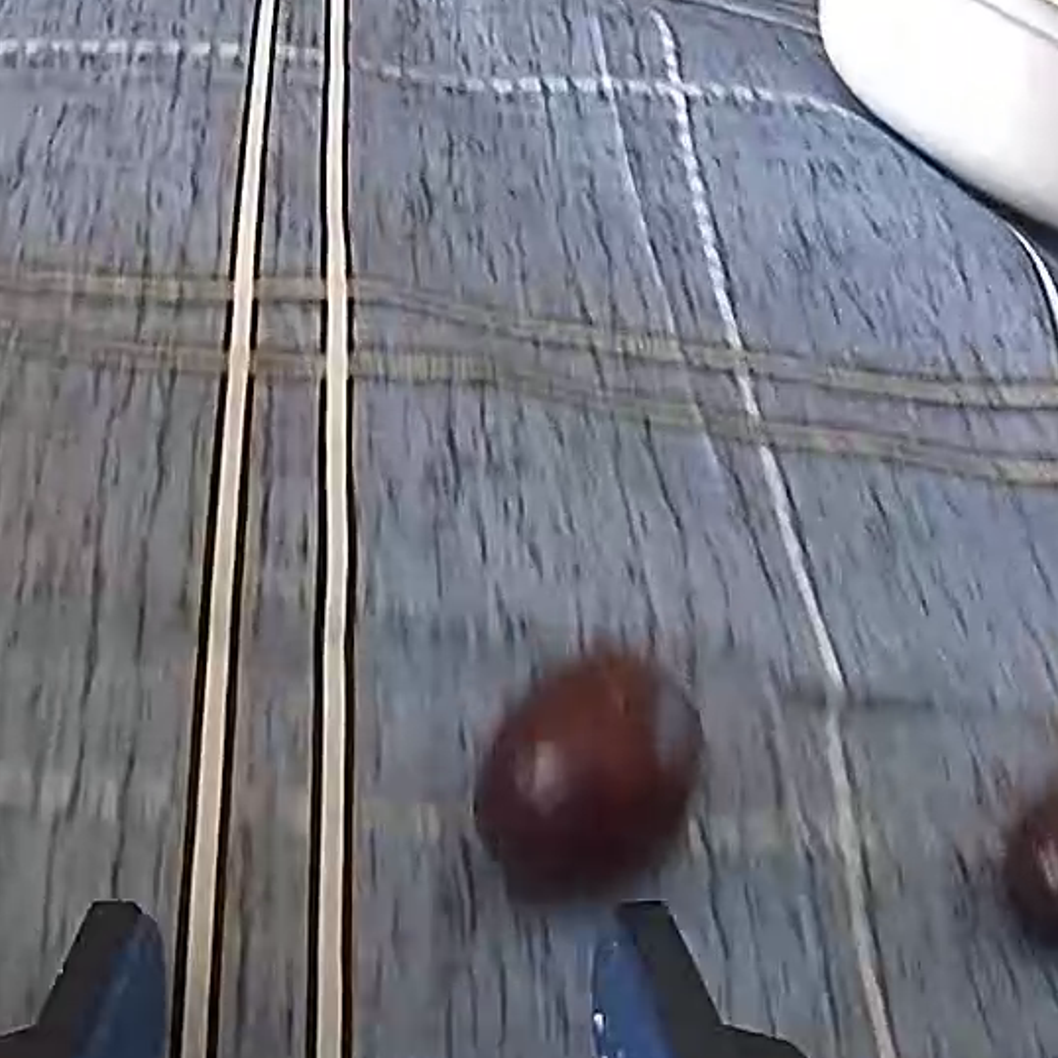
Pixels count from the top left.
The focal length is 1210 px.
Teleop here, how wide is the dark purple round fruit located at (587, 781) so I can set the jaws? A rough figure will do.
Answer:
roughly 28 millimeters
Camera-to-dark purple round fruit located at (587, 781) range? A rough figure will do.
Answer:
roughly 129 millimeters
